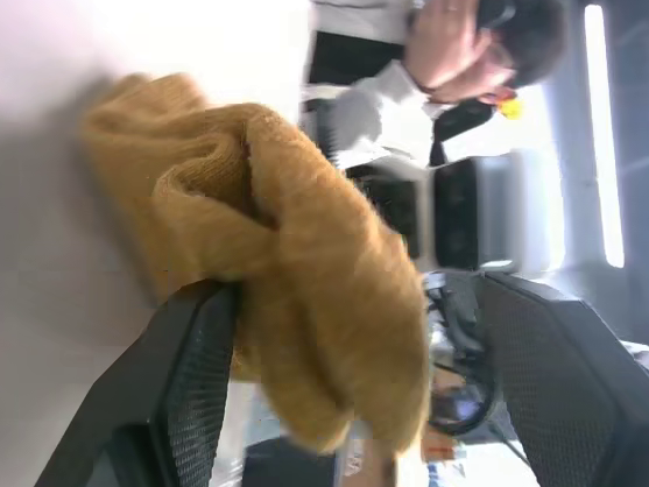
[request] Identify whichever of the bunched sock at pixel (295, 266) and the spot at (189, 413) lies farther from the camera.
[reply] the bunched sock at pixel (295, 266)
[request] Check if the spot at (227, 203) is closer to camera than the spot at (612, 352).
[reply] no
[request] What's the z-distance of the spot at (283, 293) from the camera? Roughly is fine.
[reply] 9 cm
[request] Depth of the spot at (238, 340) from the viewer? Roughly is fine.
[reply] 10 cm
